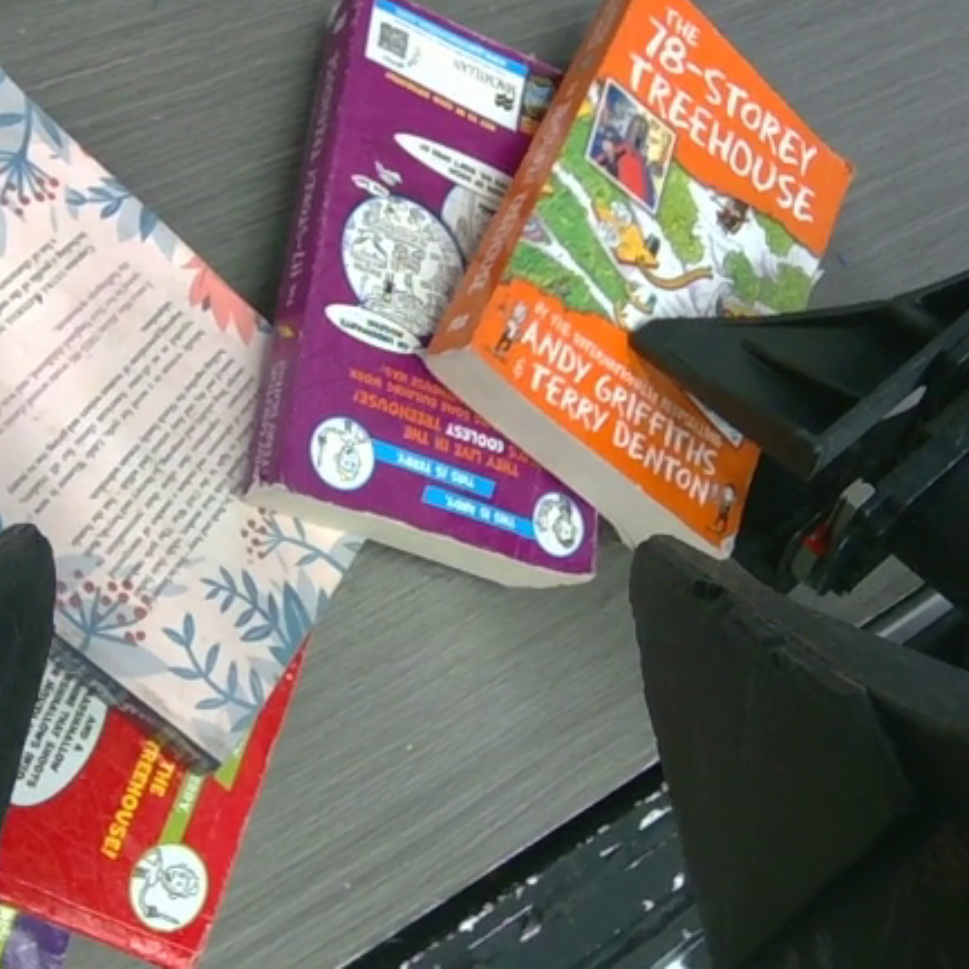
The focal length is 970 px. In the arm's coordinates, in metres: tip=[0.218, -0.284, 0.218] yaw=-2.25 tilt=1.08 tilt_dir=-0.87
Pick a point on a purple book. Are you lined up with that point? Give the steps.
Purple book: at (379, 459)
Spot straight below the gripper: (175, 579)
Gap right in the image ≈ 0.063 m
Gap up in the image ≈ 0.038 m
Image right, in the arm's axes = (cos(yaw), sin(yaw)) = (cos(-2.25), sin(-2.25)) = (-0.628, -0.778)
Image up, in the arm's axes = (-sin(yaw), cos(yaw)) = (0.778, -0.628)
Move = gap right × image right + gap up × image up = 0.063 × (-0.628, -0.778) + 0.038 × (0.778, -0.628) = (-0.010, -0.073) m
Target = tip + move = (0.218, -0.284) + (-0.010, -0.073) = (0.208, -0.357) m
Length of the move = √((-0.010)² + (-0.073)²) = 0.074 m
Lined up (within 0.02 m)? 0.074 ≥ 0.02, so no
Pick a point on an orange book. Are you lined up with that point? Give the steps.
Orange book: at (674, 198)
Spot straight below the gripper: (175, 579)
Gap right in the image ≈ 0.179 m
Gap up in the image ≈ 0.142 m
Image right, in the arm's axes = (cos(yaw), sin(yaw)) = (cos(-2.25), sin(-2.25)) = (-0.628, -0.778)
Image up, in the arm's axes = (-sin(yaw), cos(yaw)) = (0.778, -0.628)
Move = gap right × image right + gap up × image up = 0.179 × (-0.628, -0.778) + 0.142 × (0.778, -0.628) = (-0.002, -0.228) m
Target = tip + move = (0.218, -0.284) + (-0.002, -0.228) = (0.216, -0.512) m
Length of the move = √((-0.002)² + (-0.228)²) = 0.228 m
Lined up (within 0.02 m)? 0.228 ≥ 0.02, so no
